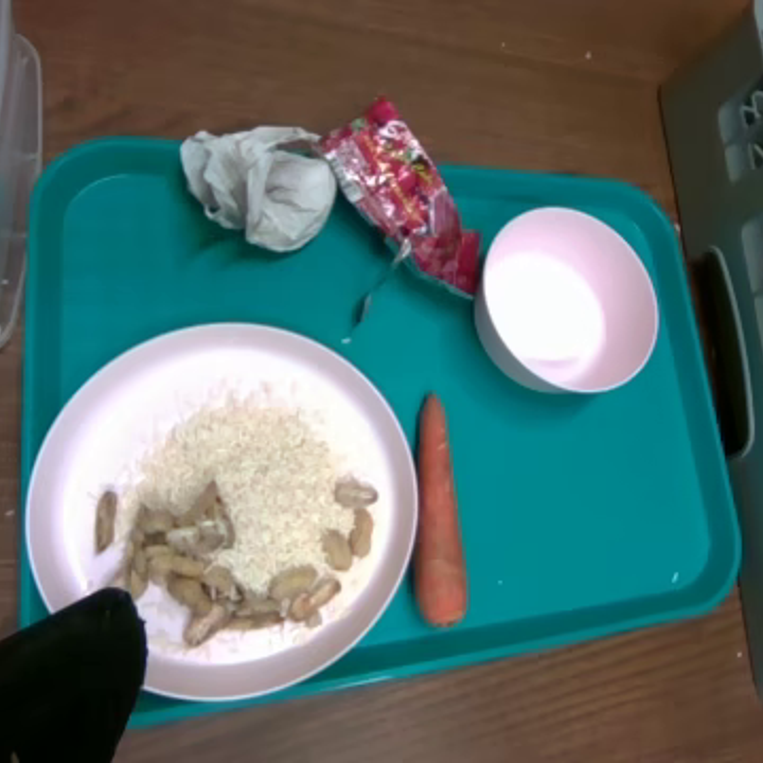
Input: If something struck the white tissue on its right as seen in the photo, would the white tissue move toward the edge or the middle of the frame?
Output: the edge
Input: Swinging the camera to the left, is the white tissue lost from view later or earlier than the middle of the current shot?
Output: later
